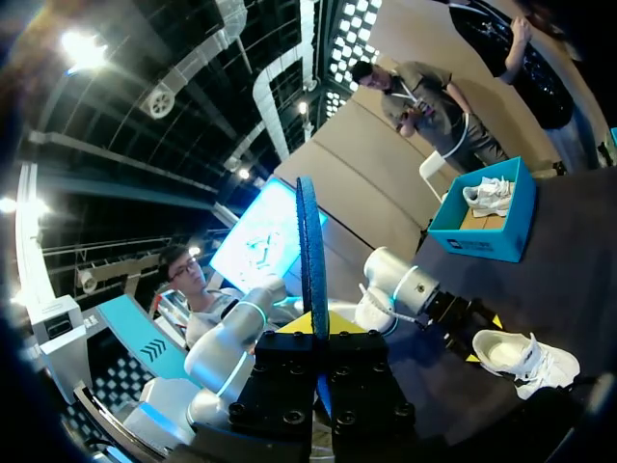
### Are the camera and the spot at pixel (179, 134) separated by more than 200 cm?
Yep.

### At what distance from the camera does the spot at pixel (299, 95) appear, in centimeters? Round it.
513

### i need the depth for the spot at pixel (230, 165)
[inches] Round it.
219

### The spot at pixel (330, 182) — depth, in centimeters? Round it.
207

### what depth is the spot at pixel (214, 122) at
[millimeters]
3965

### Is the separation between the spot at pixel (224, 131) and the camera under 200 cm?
Nope.

